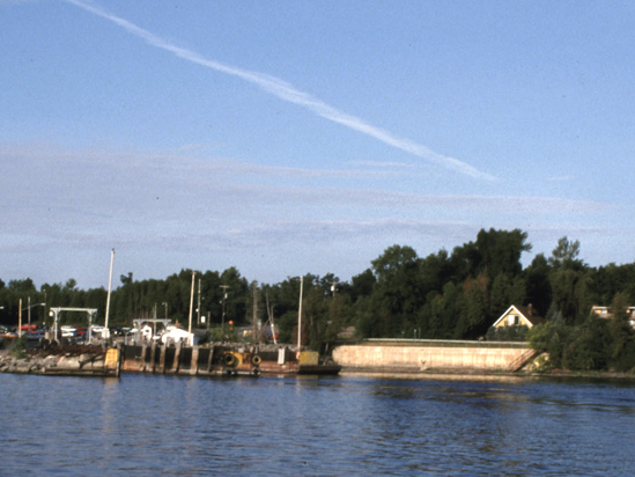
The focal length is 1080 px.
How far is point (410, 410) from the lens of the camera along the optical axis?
5685 cm

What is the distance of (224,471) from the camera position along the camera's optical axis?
1046 inches

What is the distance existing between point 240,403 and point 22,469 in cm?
3628

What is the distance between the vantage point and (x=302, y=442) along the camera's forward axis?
3640cm

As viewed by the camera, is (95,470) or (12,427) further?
(12,427)

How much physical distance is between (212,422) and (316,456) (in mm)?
15006

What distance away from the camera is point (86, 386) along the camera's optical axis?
7747 cm

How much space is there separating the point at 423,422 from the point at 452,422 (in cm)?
142

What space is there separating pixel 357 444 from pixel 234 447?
16.1ft

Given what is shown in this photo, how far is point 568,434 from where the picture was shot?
1709 inches

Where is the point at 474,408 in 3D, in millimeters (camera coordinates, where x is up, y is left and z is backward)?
(-9347, -8588, -59863)

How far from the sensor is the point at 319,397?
7101 centimetres

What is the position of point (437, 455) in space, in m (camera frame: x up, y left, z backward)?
(-6.70, -3.68, -33.43)

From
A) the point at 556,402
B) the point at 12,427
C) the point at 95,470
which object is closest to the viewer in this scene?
the point at 95,470

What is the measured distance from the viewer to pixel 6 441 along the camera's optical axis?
33.2m

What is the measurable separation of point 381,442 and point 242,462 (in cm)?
933

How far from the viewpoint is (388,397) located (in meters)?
70.9

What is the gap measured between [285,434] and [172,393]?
32.1m

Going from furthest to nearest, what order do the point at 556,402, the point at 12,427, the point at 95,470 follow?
the point at 556,402, the point at 12,427, the point at 95,470

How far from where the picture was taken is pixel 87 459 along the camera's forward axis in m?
28.5

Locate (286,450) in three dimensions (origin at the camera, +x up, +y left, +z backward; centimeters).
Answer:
(-659, 99, -3326)
